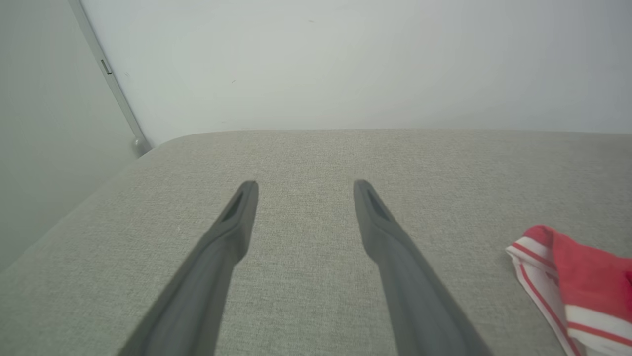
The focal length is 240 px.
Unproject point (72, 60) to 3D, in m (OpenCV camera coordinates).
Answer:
(-0.596, -0.267, 0.561)

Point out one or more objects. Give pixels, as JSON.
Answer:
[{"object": "garment", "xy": [582, 269]}]

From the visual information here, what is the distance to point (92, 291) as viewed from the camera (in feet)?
0.645

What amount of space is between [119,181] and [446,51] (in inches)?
25.68

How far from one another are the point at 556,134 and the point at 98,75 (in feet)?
3.365

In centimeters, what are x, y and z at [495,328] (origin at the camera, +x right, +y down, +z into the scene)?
(11.9, 10.5, 15.1)

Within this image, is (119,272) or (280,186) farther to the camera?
(280,186)

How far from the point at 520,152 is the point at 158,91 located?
2.775ft

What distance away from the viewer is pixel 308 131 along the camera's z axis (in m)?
0.449

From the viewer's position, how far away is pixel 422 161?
315 millimetres

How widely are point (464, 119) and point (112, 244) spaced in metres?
0.698

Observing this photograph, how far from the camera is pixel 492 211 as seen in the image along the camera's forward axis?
0.756 ft

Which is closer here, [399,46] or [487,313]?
[487,313]

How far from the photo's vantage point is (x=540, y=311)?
0.156 metres

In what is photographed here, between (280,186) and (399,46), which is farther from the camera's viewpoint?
(399,46)

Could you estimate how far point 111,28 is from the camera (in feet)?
1.965

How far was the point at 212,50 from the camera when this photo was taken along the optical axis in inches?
23.31

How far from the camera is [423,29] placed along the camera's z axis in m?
0.493
